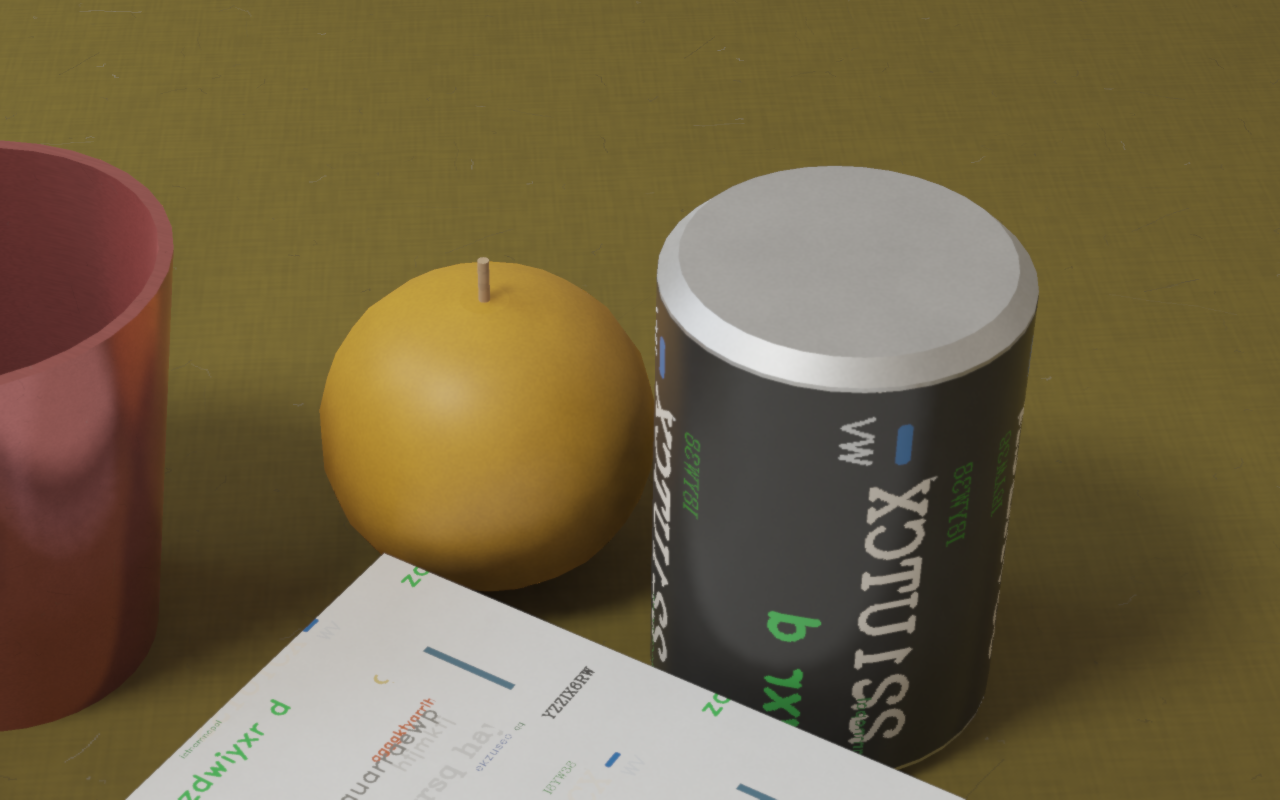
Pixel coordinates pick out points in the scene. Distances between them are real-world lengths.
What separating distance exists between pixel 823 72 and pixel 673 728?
1.031 feet

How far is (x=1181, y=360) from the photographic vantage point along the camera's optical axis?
0.64 meters

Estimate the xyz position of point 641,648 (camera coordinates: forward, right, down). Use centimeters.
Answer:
(54.9, 0.0, 5.5)

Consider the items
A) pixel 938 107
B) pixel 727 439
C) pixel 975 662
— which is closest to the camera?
pixel 727 439

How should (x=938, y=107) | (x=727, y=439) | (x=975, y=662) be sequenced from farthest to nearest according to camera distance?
(x=938, y=107), (x=975, y=662), (x=727, y=439)

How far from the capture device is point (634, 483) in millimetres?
543

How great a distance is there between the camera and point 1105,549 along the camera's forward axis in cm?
57.8

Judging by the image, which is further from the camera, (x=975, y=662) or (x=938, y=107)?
(x=938, y=107)

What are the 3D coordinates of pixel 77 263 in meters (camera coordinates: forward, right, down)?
(0.534, -0.122, -0.030)

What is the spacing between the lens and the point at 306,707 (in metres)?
0.49

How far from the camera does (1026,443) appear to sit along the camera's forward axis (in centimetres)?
60.9

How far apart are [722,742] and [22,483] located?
0.15 metres

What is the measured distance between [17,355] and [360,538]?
0.09 m

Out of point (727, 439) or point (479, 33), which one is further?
point (479, 33)

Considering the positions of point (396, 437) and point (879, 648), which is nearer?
point (879, 648)

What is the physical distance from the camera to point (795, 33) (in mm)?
773

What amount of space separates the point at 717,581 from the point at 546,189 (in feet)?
0.76

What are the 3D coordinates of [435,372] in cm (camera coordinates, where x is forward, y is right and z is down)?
(52.3, -4.3, -0.6)

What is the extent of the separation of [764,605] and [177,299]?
233 millimetres

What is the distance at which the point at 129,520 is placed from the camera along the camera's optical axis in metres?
0.51

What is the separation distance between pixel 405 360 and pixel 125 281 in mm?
62

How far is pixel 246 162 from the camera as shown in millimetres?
709

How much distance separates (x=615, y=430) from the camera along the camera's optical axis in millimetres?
532
